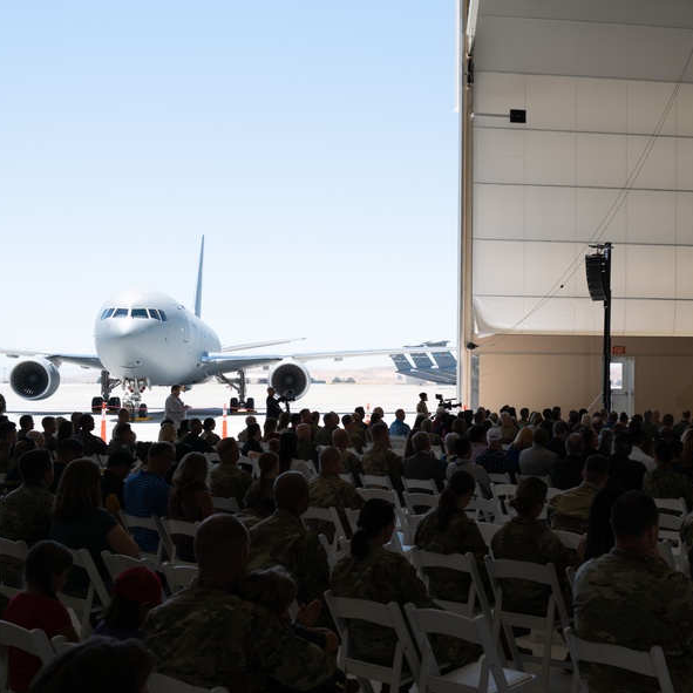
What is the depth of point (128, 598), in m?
2.865
